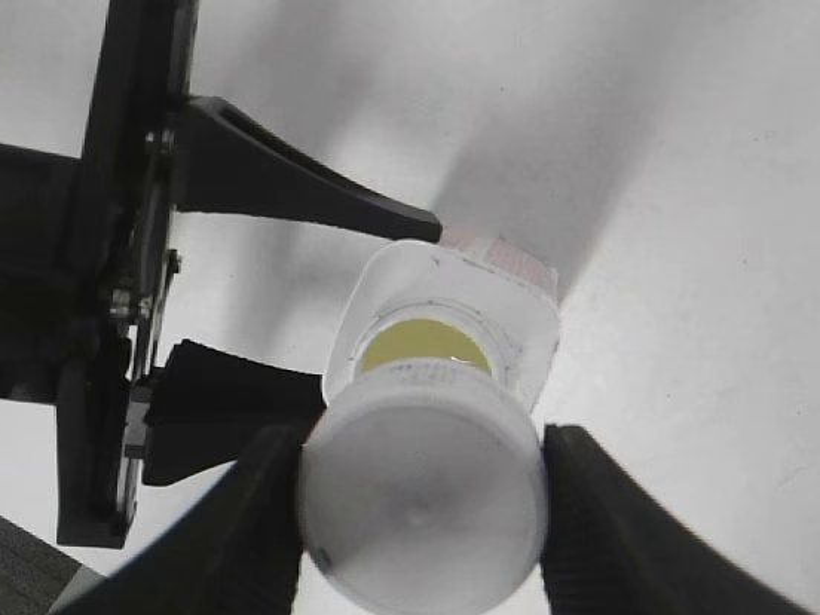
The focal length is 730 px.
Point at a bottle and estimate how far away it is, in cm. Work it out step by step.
Pixel: (422, 486)
Opposite edges: (320, 421), (537, 434)
Apparent size = √((537 − 320)² + (434 − 421)²) = 217 px
Physical size ≈ 3.3 cm
Depth = focal length × physical size / apparent size = 730 × 3.3 / 217 = 11.1 cm
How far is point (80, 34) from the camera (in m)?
0.294
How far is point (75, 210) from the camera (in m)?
0.168
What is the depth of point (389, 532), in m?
0.113
